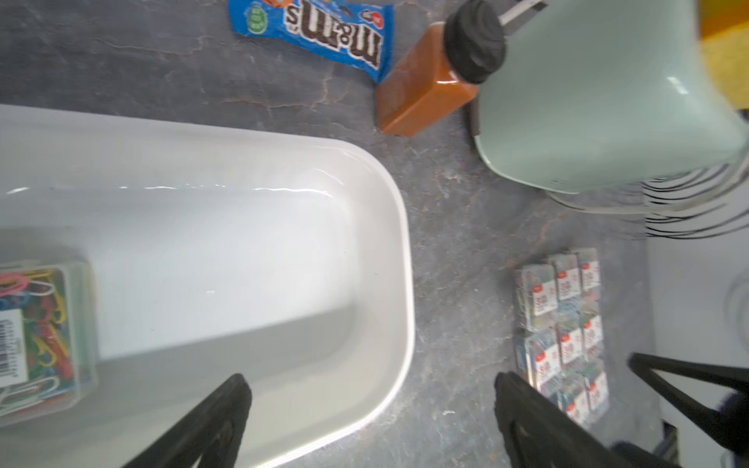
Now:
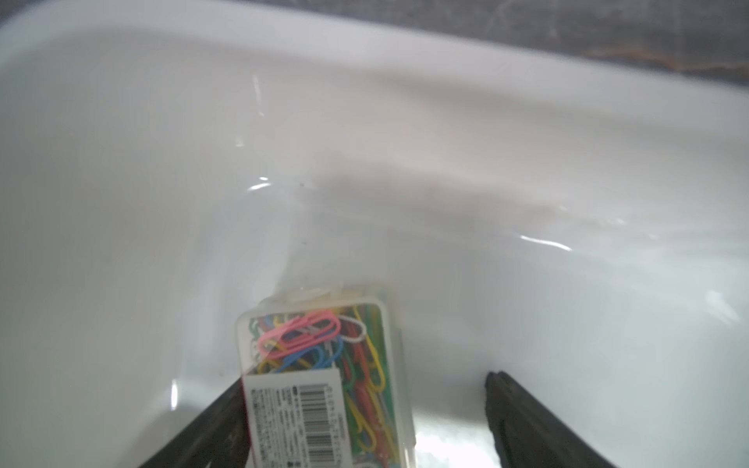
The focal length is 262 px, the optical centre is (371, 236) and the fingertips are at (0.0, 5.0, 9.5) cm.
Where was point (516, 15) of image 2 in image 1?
[177, 81]
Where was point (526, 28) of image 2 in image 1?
[186, 88]
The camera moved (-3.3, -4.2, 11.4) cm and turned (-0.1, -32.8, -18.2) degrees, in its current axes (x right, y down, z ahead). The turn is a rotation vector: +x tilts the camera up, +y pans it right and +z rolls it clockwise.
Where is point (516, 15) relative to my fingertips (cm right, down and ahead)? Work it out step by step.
Match in image 1: (177, 81)
Lens distortion: small
With the camera's turn undone = (177, 81) rotated by (0.1, 32.8, 18.2) degrees = (398, 82)
Disparity in x = 398 - 516 = -118 px
Pixels from centre = 398 - 371 = 27 px
Depth = (focal length * move right - pixels from centre * move ahead) / disparity = (262 * (-3.3) - 27 * 11.4) / (-118) = (-864.6 - 307.8) / (-118) = -1172.4 / (-118) = 9.9 cm
Right of the camera: about 5.5 cm
Down from the camera: about -7.9 cm
From the fingertips = (right, down, depth) - fingertips = (5.5, -7.9, 9.9) - (0.0, 5.0, 9.5) = (5.5, -12.9, 0.4) cm
Between the fingers? no
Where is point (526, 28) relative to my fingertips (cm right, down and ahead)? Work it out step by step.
Match in image 1: (186, 88)
Lens distortion: small
With the camera's turn undone = (186, 88) rotated by (0.1, 32.8, 18.2) degrees = (402, 88)
Disparity in x = 402 - 526 = -124 px
Pixels from centre = 402 - 371 = 31 px
Depth = (focal length * move right - pixels from centre * move ahead) / disparity = (262 * (-3.3) - 31 * 11.4) / (-124) = (-864.6 - 353.4) / (-124) = -1218 / (-124) = 9.8 cm
Right of the camera: about 5.8 cm
Down from the camera: about -7.4 cm
From the fingertips = (right, down, depth) - fingertips = (5.8, -7.4, 9.8) - (0.0, 5.0, 9.5) = (5.8, -12.4, 0.3) cm
Between the fingers? no
